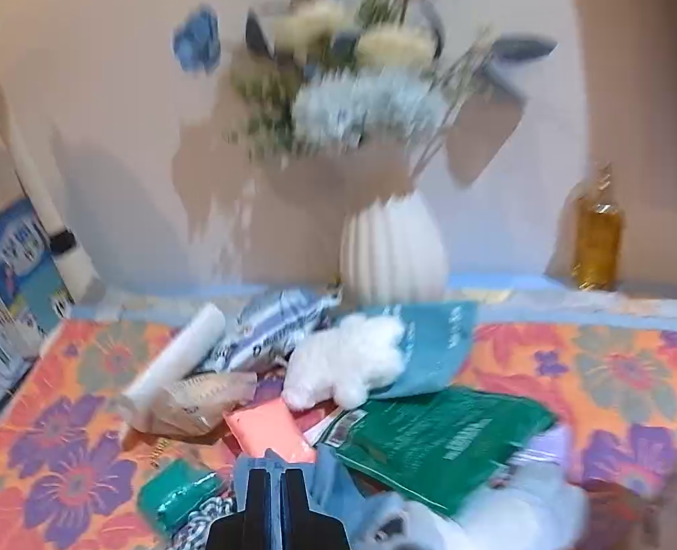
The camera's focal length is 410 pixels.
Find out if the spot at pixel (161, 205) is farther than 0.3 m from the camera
Yes.
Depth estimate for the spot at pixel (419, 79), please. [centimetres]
The z-distance from the camera to the spot at pixel (419, 79) is 26.2 cm.
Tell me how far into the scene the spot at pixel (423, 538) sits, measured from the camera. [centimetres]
Seen from the camera, the spot at pixel (423, 538) lies at a depth of 14.6 cm.
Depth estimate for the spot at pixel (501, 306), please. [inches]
Seen from the camera, the spot at pixel (501, 306) lies at a depth of 14.7 in.
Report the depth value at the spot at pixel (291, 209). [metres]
The spot at pixel (291, 209) sits 0.454 m from the camera.
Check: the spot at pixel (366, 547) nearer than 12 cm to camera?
No.
